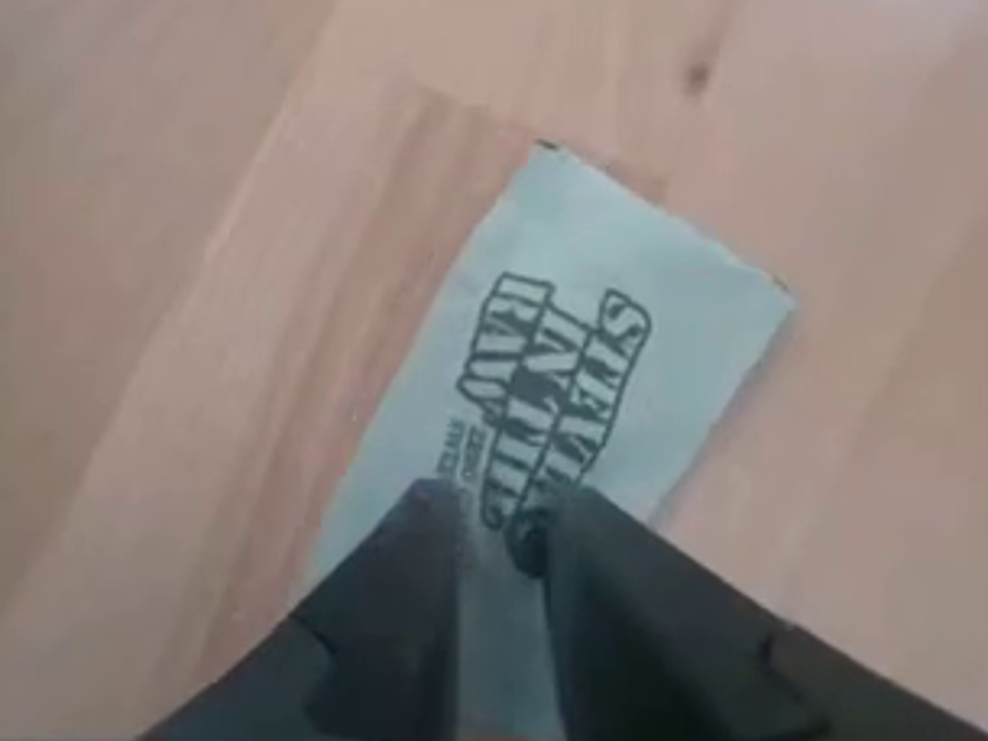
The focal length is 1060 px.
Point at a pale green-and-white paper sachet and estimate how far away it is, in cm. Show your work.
Pixel: (604, 321)
Endpoints: (398, 373), (654, 507)
Size in pixels = sqrt((654 - 398)^2 + (507 - 373)^2) = 289 px
True size ≈ 2.6 cm
Distance from the camera = focal length * true size / size in pixels = 1060 * 2.6 / 289 = 9.5 cm
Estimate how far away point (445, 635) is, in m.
0.08
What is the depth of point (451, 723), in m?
0.09
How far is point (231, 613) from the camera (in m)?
0.09
